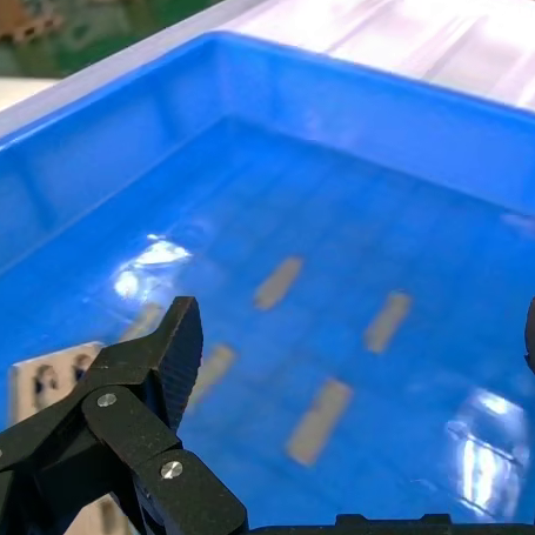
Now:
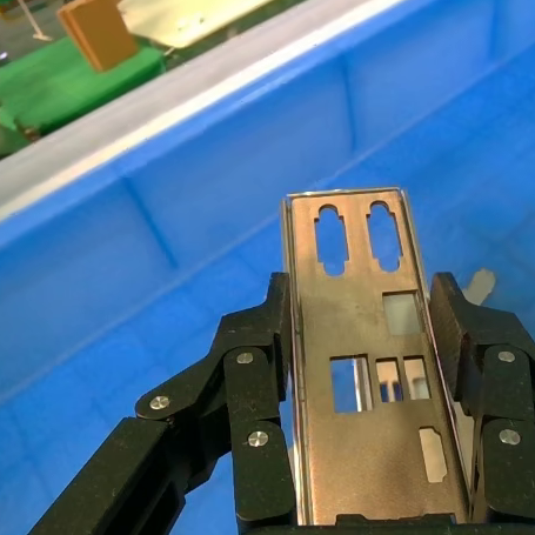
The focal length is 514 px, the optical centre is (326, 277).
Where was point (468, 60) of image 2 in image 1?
[152, 142]
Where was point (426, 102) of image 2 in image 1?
[120, 179]
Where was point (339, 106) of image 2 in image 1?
[26, 189]
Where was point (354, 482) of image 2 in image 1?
out of view
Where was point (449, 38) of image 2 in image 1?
[126, 127]
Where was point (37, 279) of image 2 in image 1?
out of view
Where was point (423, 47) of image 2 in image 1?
[102, 136]
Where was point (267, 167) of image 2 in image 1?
out of view
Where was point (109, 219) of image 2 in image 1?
out of view
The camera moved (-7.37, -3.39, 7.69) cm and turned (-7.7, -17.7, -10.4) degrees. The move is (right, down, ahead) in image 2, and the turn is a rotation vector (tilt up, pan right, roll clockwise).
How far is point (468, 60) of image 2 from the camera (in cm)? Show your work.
Same point in image 1: (152, 142)
Lens distortion: small
With the camera's turn undone = (152, 142) rotated by (7.7, 17.7, 10.4) degrees = (345, 58)
Disparity in x = 345 - 468 = -123 px
Pixels from centre = 345 - 326 = 19 px
Depth = (focal length * move right - pixels from centre * move ahead) / disparity = (514 * (-7.37) - 19 * 7.69) / (-123) = (-3788.18 - 146.11) / (-123) = -3934.29 / (-123) = 32.0 cm
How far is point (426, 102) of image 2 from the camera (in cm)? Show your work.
Same point in image 1: (120, 179)
Lens distortion: small
With the camera's turn undone = (120, 179) rotated by (7.7, 17.7, 10.4) degrees = (310, 93)
Disparity in x = 310 - 426 = -116 px
Pixels from centre = 310 - 326 = -16 px
Depth = (focal length * move right - pixels from centre * move ahead) / disparity = (514 * (-7.37) - (-16) * 7.69) / (-116) = (-3788.18 - (-123.04)) / (-116) = -3665.14 / (-116) = 31.6 cm
